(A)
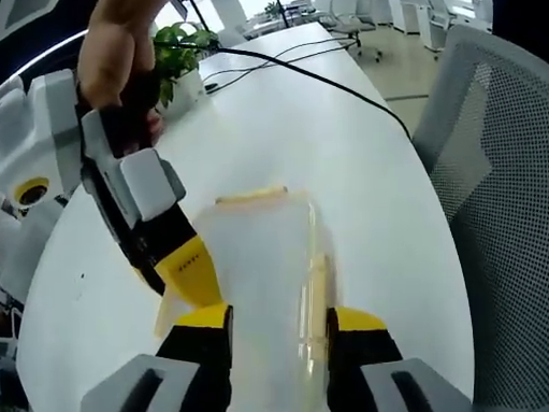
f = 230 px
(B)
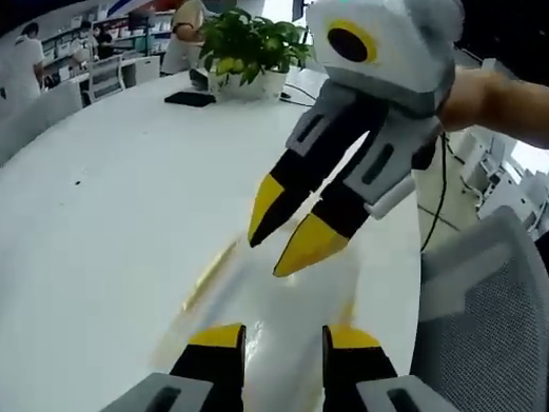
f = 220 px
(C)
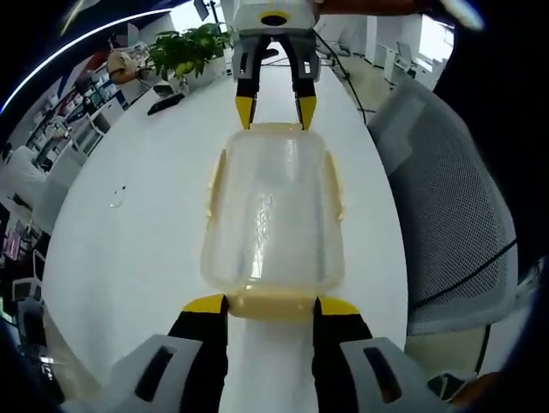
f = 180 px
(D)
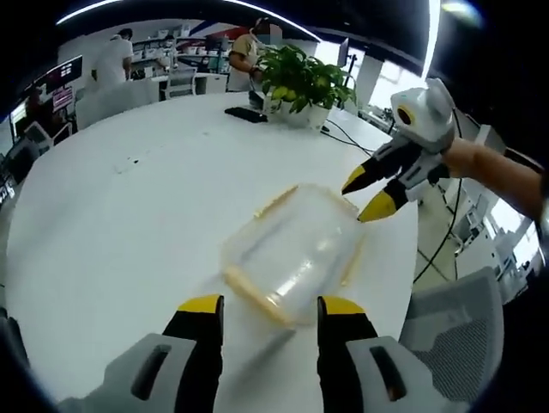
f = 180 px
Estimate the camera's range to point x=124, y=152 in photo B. 37.8 cm
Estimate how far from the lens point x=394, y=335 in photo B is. 19.8 cm
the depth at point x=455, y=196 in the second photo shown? 224.0 cm
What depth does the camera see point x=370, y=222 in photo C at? 24.5 cm
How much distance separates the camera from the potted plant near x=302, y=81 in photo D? 50.7 cm
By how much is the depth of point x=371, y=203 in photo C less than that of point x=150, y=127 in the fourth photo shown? 17.9 cm
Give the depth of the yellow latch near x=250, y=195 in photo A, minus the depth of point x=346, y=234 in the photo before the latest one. 5.0 cm
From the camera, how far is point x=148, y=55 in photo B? 275.9 cm
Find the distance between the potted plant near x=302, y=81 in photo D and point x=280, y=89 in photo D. 9.5 cm
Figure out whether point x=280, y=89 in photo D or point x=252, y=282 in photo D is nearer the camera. Point x=252, y=282 in photo D
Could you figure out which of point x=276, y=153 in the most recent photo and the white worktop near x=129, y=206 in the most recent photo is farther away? Point x=276, y=153 in the most recent photo
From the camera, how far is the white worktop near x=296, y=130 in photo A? 35.2 cm
